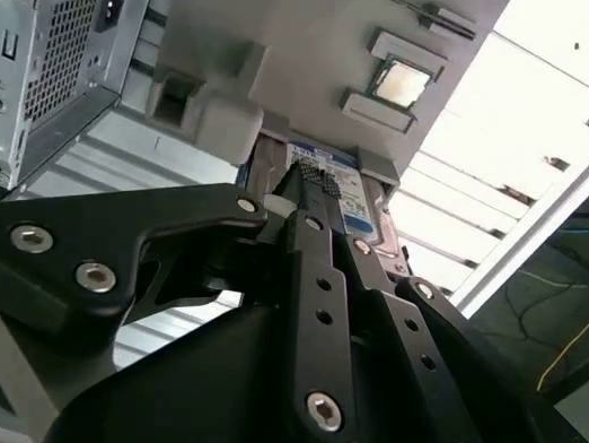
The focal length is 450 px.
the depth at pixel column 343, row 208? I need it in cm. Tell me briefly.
I'd say 28.3 cm.

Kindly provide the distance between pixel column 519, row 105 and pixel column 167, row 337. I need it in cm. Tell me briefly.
My estimate is 41.7 cm.

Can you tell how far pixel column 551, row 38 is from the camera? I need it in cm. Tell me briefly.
Around 33.0 cm.

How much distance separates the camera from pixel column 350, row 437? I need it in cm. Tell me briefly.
Close to 6.5 cm.

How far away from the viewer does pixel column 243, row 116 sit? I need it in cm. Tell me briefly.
Pixel column 243, row 116 sits about 21.3 cm away.

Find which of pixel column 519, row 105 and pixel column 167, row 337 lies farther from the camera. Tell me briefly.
Pixel column 167, row 337 lies farther out.

